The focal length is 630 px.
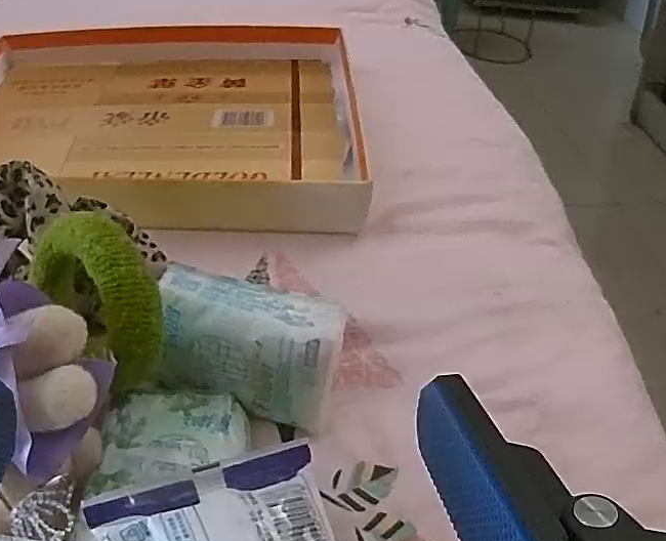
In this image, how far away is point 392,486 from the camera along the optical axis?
24.3 cm

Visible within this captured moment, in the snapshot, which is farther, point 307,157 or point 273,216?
point 307,157

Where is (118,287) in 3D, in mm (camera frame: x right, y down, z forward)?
(-76, 7, 216)

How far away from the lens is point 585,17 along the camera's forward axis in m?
2.296

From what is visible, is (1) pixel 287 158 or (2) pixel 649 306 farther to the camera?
(2) pixel 649 306

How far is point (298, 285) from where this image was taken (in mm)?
322

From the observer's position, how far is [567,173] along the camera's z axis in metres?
1.439

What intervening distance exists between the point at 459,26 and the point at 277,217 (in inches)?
77.86

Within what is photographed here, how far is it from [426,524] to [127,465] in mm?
115

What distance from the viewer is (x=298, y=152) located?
0.398 meters

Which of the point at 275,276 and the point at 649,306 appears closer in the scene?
the point at 275,276

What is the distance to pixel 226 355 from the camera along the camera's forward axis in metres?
0.242

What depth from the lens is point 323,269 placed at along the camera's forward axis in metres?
0.333

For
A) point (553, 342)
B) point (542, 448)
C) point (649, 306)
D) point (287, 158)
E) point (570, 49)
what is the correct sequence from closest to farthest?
point (542, 448), point (553, 342), point (287, 158), point (649, 306), point (570, 49)

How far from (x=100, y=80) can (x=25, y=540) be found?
39.5 cm

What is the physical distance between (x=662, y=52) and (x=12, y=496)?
5.746 feet

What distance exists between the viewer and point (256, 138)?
0.405 m

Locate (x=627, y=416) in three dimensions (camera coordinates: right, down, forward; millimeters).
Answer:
(141, 70, 272)

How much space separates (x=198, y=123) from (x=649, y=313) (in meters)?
0.990

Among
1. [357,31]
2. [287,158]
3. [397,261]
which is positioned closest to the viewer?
[397,261]

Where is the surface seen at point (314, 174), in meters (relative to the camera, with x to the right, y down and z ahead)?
(-0.011, -0.058, 0.383)

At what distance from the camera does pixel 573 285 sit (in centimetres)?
33.7

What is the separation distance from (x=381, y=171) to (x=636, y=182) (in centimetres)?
125.0
